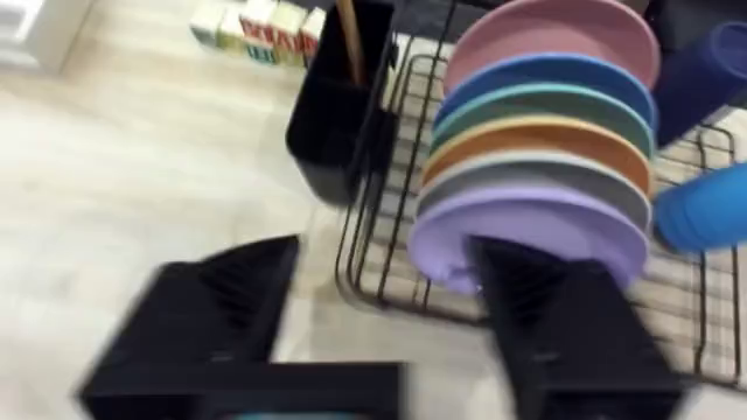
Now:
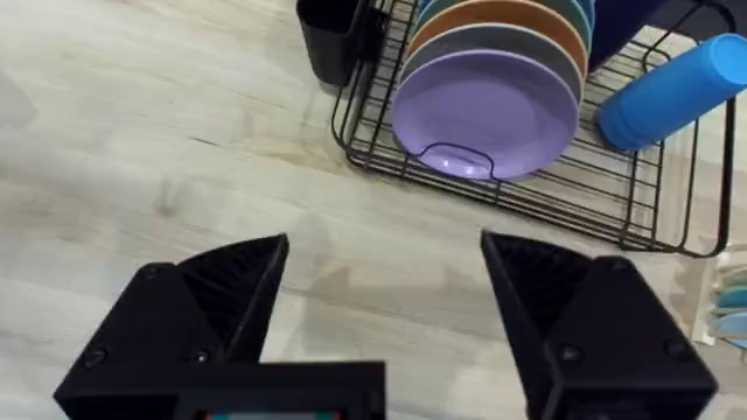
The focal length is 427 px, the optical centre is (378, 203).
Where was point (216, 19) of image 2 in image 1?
[199, 128]
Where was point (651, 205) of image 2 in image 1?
[730, 321]
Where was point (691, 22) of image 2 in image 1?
hidden
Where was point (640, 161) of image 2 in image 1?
[709, 267]
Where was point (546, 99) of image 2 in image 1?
[604, 232]
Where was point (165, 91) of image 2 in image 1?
[140, 220]
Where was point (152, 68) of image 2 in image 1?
[125, 192]
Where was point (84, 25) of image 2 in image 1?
[49, 147]
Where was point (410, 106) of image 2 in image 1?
[430, 235]
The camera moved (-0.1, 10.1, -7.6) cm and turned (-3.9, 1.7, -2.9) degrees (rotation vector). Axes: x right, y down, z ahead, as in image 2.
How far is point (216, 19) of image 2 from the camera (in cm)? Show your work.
Same point in image 1: (199, 128)
Lens distortion: small
With the camera's turn undone = (199, 128) rotated by (3.9, -1.7, 2.9) degrees = (186, 87)
Shift in y = 87 - 19 = 68 px
Pixels from centre = 87 - 203 = -116 px
Depth = (focal length * move down - pixels from centre * move ahead) / shift = (427 * 10.1 - (-116) * (-7.6)) / 68 = (4312.7 - 881.6) / 68 = 3431.1 / 68 = 50.5 cm
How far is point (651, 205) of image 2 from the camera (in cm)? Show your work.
Same point in image 1: (730, 321)
Lens distortion: small
With the camera's turn undone = (730, 321) rotated by (3.9, -1.7, 2.9) degrees = (698, 304)
Shift in y = 304 - 205 = 99 px
Pixels from centre = 304 - 203 = 101 px
Depth = (focal length * move down - pixels from centre * move ahead) / shift = (427 * 10.1 - 101 * (-7.6)) / 99 = (4312.7 - (-767.6)) / 99 = 5080.3 / 99 = 51.3 cm
